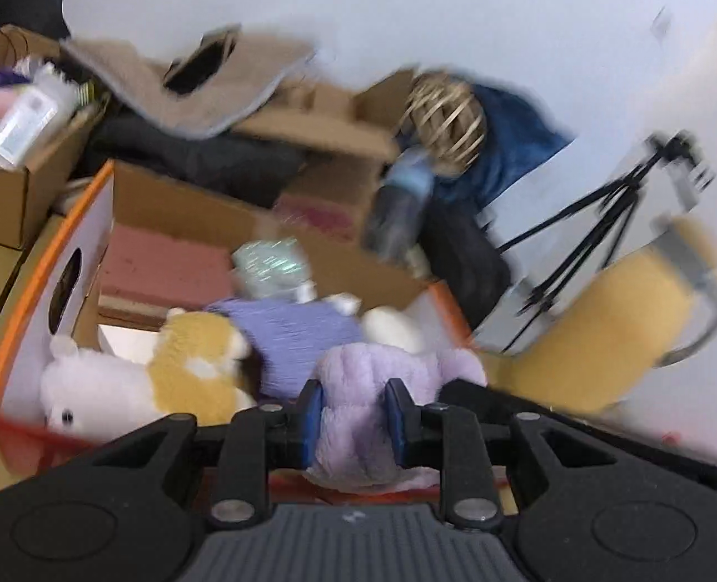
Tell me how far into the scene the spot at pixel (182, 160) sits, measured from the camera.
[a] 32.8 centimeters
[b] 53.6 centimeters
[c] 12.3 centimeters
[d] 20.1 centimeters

[a]

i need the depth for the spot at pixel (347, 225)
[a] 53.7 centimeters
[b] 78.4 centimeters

[a]

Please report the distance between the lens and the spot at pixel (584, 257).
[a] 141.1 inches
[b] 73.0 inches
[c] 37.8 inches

[c]

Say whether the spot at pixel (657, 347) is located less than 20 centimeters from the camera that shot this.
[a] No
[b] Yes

[a]

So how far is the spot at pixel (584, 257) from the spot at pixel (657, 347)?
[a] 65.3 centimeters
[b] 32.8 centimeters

[a]

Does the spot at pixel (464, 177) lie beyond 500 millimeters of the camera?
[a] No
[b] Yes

[b]

